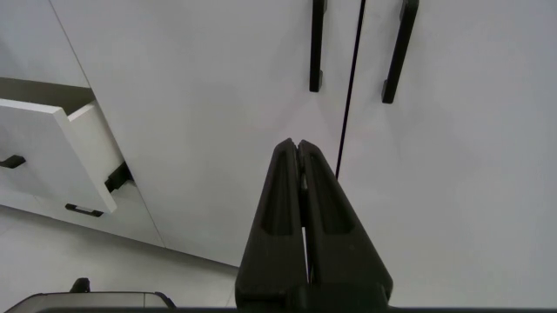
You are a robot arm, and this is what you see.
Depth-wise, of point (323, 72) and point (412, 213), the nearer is point (323, 72).
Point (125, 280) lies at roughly 752 mm from the camera.
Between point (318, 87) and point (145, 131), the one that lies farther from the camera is point (145, 131).
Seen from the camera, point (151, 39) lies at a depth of 347 mm.
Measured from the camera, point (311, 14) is 272 mm away.
